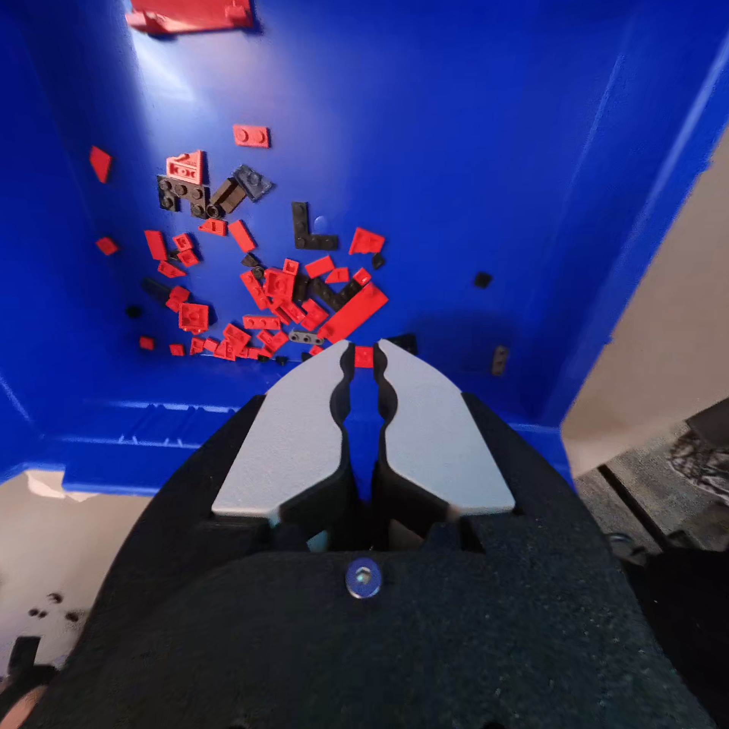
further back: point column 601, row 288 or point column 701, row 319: point column 701, row 319
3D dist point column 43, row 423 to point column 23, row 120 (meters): 0.14
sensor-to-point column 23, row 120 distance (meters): 0.14
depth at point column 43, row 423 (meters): 0.16
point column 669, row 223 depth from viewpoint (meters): 0.12
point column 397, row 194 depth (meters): 0.16
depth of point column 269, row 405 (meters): 0.09
